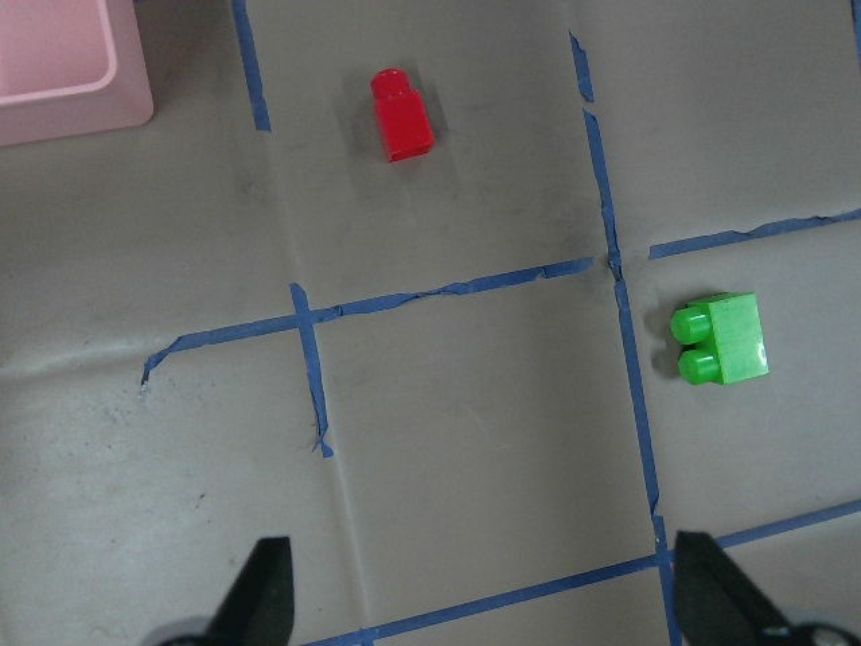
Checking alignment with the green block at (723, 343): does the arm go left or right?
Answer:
That's right.
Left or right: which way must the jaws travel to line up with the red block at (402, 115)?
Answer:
Left, no doubt.
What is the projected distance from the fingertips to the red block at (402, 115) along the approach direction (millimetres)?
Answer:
Approx. 281 millimetres.
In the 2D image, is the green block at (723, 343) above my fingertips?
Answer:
Yes.
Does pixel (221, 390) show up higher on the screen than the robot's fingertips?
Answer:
Yes.
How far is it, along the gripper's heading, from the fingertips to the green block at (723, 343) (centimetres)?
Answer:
Looks like 30.2 centimetres.
